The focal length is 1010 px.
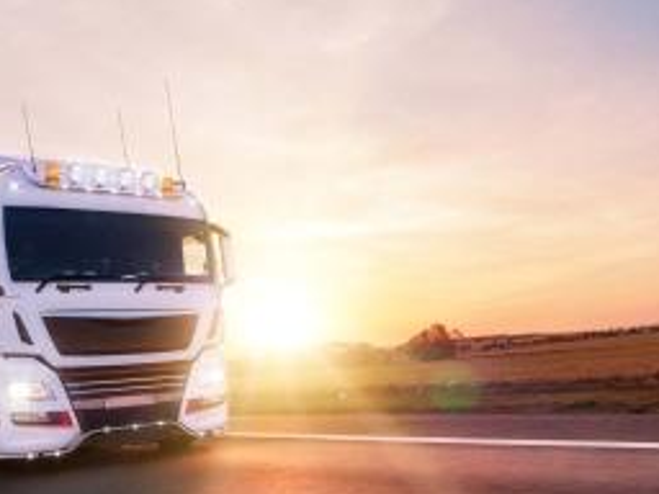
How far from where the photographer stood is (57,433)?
1062cm

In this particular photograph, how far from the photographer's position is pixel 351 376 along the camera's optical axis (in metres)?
56.2

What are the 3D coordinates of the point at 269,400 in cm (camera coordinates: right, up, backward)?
(-172, -440, -2886)

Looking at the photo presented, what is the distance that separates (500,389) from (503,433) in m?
15.0

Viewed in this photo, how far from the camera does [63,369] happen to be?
1074 centimetres

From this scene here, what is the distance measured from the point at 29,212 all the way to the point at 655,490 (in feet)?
24.9

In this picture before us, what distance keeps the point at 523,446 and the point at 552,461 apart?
1.38 meters

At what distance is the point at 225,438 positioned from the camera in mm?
13642

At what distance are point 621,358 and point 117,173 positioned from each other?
4206cm

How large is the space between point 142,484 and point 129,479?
1.95 feet

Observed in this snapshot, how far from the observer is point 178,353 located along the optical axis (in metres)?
11.5

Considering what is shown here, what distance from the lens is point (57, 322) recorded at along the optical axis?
10789 mm

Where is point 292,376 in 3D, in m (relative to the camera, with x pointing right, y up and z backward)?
(-1.90, -6.74, -52.08)

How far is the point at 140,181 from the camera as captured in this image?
12424mm

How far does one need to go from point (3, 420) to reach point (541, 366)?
125 ft

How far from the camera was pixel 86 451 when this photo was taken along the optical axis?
14.0 metres

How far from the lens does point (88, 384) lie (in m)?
10.8

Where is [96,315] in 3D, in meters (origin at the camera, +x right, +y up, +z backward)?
(-2.48, -0.74, -10.96)
